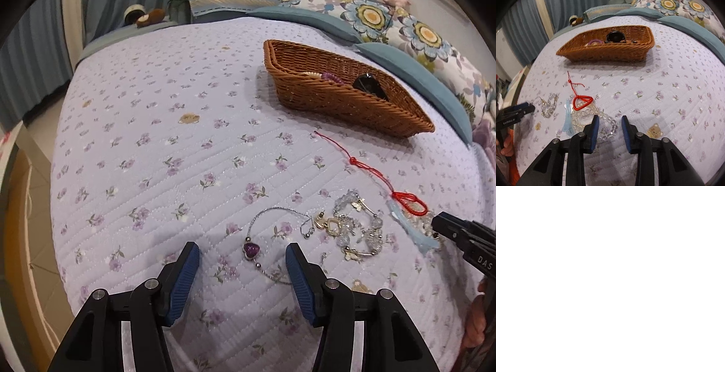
The spot at pixel (559, 57) is how far from the spot at pixel (654, 28)? Answer in centimetres. 57.7 cm
How do the spot at pixel (559, 57) and the spot at pixel (626, 133) compare, which is closer to the camera? the spot at pixel (626, 133)
Depth to the spot at pixel (654, 28), please. Answer in centimetres. 40.0 cm
Estimate depth: the spot at pixel (614, 69). Answer in centimetres. 20.5 cm
How far into the scene is the spot at pixel (603, 64), counting from the camera? Answer in centimetres. 22.6 cm
What is the distance between the spot at pixel (603, 64) and the spot at pixel (614, 69), measured point to point? Answer in centimetres. 4.0 cm
